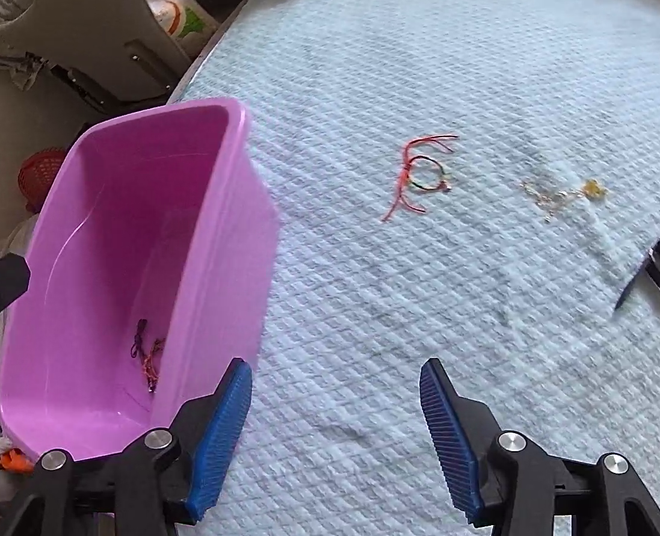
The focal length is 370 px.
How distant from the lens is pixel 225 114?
0.982ft

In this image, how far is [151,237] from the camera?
48.5cm

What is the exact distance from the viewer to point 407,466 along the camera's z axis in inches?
12.68

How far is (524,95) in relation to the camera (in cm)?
43.5

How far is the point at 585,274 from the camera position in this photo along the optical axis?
1.127 feet

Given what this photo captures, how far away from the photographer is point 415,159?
1.433 feet

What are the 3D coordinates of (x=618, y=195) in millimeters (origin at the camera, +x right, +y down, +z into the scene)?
(368, -97, 362)

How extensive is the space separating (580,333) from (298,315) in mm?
314

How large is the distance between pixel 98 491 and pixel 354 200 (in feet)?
1.350

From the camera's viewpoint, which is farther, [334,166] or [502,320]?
[334,166]

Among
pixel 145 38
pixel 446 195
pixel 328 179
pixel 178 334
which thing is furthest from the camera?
pixel 145 38

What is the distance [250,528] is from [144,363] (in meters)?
0.245

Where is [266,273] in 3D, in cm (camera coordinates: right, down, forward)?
(-7.1, 0.6, 41.2)

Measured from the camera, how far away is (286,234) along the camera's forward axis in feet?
1.480

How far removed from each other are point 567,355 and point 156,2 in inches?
37.41

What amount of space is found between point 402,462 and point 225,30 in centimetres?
86.7

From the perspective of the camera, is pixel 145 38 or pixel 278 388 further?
pixel 145 38

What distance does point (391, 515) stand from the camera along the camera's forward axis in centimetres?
30.7

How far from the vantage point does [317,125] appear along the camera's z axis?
492 mm

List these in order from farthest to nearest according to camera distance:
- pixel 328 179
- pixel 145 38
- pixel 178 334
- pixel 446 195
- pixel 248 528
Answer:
pixel 145 38, pixel 328 179, pixel 446 195, pixel 248 528, pixel 178 334

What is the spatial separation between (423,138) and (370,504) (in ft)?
1.418

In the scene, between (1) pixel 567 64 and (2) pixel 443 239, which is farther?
(1) pixel 567 64

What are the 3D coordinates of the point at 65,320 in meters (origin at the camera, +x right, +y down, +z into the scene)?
(-0.313, 0.058, 0.353)
